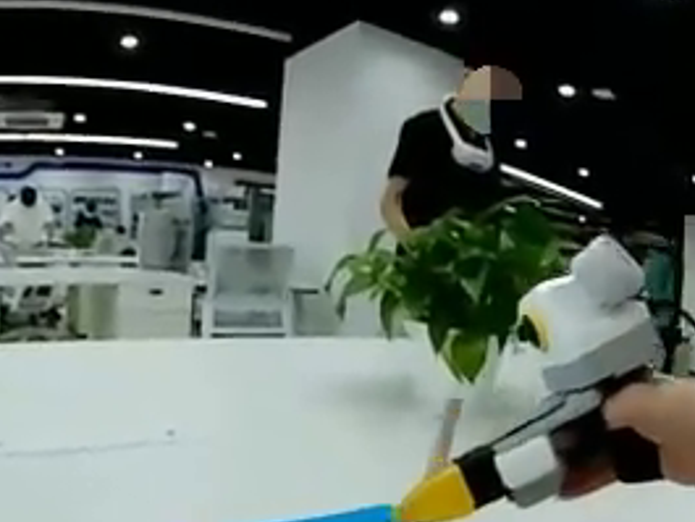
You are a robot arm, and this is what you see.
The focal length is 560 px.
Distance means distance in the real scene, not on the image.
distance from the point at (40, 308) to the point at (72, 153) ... 1.85 m
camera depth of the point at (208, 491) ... 0.46 m
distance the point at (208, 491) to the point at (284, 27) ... 4.00 m
